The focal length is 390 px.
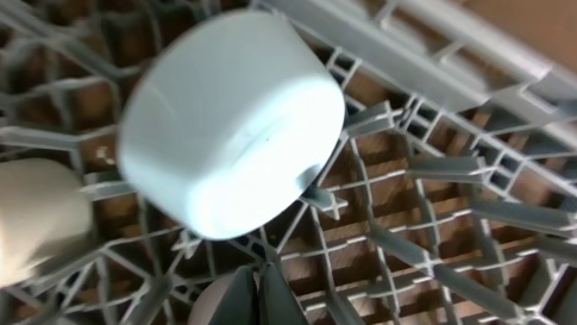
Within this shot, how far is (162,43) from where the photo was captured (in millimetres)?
262

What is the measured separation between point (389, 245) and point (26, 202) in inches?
7.81

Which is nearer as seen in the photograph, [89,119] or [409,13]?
[409,13]

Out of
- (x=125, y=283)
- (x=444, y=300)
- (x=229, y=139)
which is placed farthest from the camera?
(x=444, y=300)

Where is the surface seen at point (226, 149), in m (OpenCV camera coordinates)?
(-0.025, -0.005, 0.156)

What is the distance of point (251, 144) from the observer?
162mm

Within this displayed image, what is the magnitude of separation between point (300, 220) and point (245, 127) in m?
0.131

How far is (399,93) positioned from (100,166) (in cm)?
21.9

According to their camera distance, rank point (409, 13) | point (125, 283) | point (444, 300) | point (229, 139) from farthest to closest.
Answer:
point (444, 300) > point (125, 283) > point (409, 13) > point (229, 139)

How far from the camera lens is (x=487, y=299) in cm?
22.7

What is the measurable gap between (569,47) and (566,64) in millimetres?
18

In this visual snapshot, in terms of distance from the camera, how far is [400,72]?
0.256 metres

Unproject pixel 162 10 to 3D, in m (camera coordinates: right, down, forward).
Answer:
(-0.087, -0.105, 0.256)

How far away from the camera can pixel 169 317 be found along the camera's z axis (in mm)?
256

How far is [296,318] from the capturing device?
0.068m

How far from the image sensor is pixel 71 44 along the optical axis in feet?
0.610

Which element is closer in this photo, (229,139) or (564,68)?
(229,139)

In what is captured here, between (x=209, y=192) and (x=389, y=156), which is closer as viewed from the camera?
(x=209, y=192)

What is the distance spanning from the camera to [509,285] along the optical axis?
0.292 metres

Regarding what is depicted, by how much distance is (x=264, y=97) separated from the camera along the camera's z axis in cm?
15.8

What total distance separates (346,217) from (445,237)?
72 mm

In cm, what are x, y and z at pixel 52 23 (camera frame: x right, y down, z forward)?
(-16.7, -9.9, 25.6)

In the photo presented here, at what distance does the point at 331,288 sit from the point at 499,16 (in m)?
0.212
